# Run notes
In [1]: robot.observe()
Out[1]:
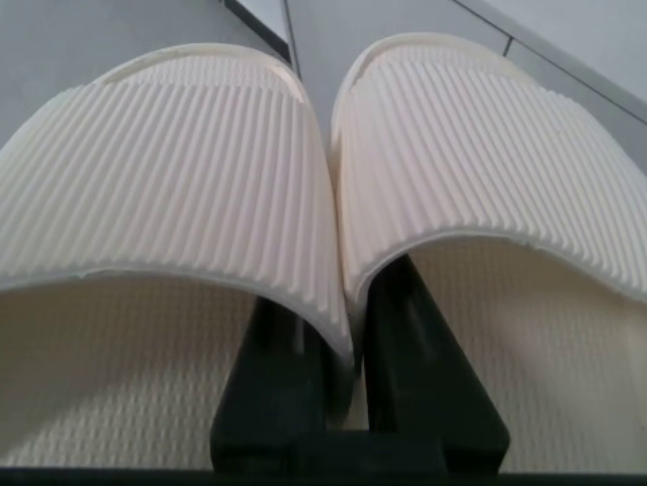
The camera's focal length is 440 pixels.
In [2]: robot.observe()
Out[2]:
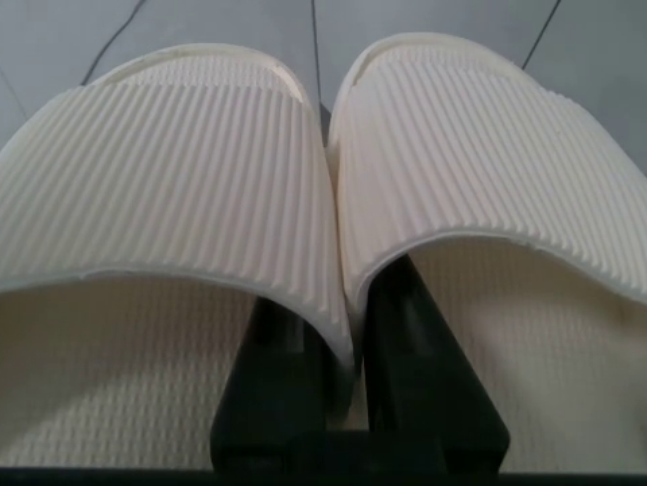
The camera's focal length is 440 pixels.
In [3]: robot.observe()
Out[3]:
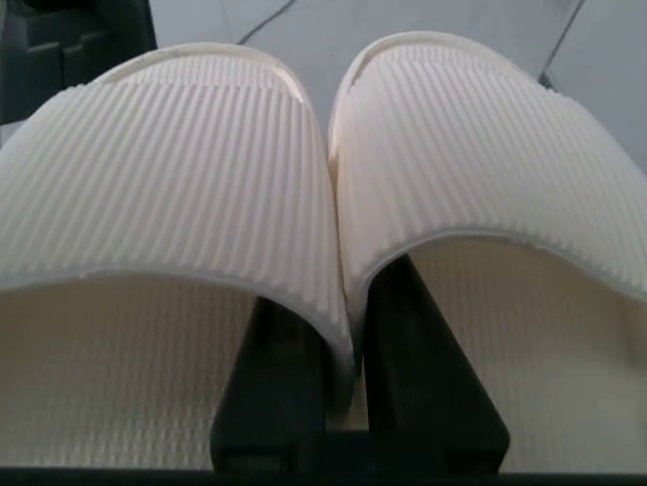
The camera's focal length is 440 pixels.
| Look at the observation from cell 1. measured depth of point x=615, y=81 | 271 mm. |
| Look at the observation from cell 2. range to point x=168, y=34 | 931 mm. |
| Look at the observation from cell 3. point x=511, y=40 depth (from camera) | 865 mm. |
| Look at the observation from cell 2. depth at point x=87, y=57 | 939 mm. |
